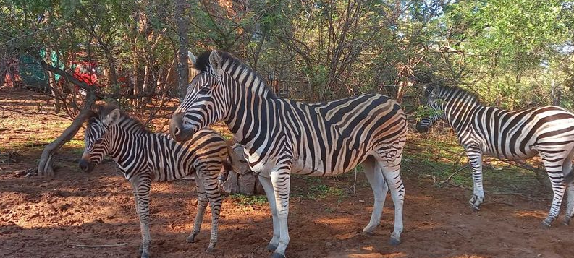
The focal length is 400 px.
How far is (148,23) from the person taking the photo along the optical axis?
6.99 meters

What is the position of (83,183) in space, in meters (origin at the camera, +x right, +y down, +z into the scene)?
(-3.50, 0.95, 7.20)

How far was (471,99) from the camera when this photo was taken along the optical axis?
7.12 meters

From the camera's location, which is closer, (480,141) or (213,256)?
(213,256)

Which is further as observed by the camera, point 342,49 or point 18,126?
point 18,126

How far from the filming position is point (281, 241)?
465 centimetres

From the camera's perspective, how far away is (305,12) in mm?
7266

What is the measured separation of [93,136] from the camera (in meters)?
4.38

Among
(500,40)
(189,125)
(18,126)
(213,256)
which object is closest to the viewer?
(189,125)

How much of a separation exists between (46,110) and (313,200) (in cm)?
915

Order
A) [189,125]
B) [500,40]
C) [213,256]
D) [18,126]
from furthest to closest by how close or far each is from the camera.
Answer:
[18,126]
[500,40]
[213,256]
[189,125]

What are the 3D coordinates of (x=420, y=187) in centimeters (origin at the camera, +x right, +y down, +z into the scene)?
(266, 117, 781)

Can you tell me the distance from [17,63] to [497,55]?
10068 mm

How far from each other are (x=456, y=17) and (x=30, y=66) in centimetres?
1062

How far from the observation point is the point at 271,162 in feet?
14.7

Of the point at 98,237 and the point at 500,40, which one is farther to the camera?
the point at 500,40

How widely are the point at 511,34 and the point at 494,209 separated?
5.00 metres

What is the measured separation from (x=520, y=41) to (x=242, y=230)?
8.14 m

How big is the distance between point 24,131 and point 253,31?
25.0 feet

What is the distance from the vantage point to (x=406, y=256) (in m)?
4.77

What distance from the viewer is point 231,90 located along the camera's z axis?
14.4ft

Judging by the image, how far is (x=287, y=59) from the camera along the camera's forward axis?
25.1ft

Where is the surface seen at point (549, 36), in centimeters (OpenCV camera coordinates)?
(617, -218, 900)
